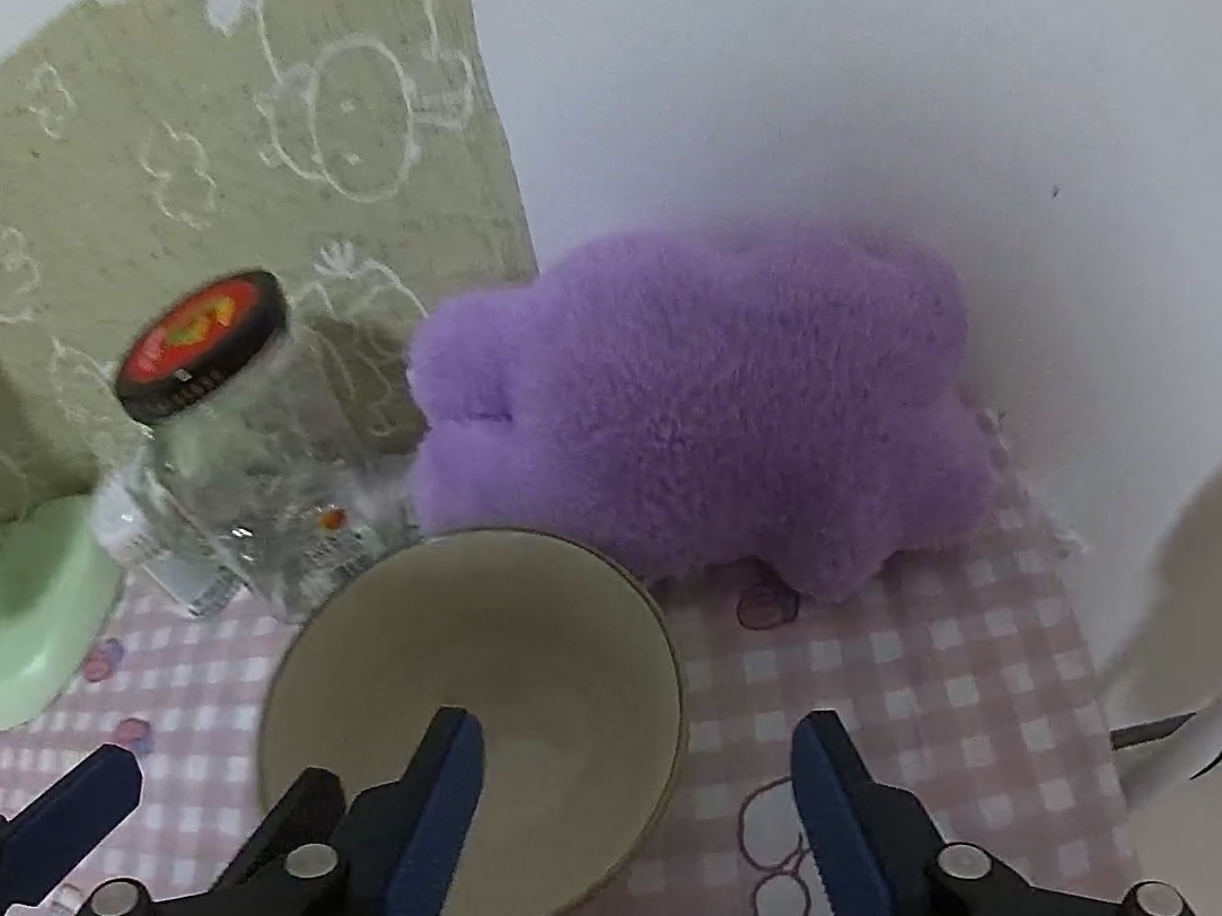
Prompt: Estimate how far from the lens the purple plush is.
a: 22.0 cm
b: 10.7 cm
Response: a

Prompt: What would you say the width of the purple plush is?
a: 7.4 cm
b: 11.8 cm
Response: b

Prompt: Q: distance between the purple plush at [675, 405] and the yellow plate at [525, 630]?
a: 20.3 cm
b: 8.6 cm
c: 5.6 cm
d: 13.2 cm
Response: b

